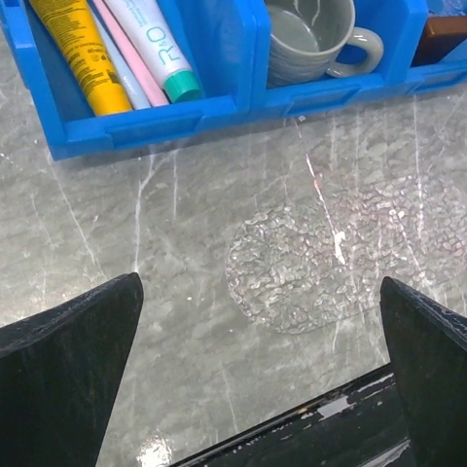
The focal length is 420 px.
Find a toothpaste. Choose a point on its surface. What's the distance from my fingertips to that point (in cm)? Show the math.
Where the fingertips would meet: pixel (258, 285), depth ≈ 14.9 cm
Toothpaste: pixel (144, 21), depth ≈ 35.4 cm
Ahead = object depth - fingertip depth = 35.4 - 14.9 = 20.5 cm
Right of the fingertips ≈ -10.6 cm
Down from the fingertips ≈ -19.9 cm
Total distance = √(ahead² + right² + down²) = √(20.5² + (-10.6)² + (-19.9)²) = 30.5 cm
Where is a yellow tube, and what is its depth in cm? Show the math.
Pixel: (100, 91)
Opposite edges: (68, 61), (102, 42)
Apparent span = √((102 - 68)² + (61 - 42)²) = 39 px
Actual span ≈ 3.1 cm
Distance from the camera = focal length · actual span / apparent span = 420 · 3.1 / 39 = 33.4 cm
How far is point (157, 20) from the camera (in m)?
0.36
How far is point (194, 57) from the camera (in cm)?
38.5
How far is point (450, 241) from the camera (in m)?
0.46
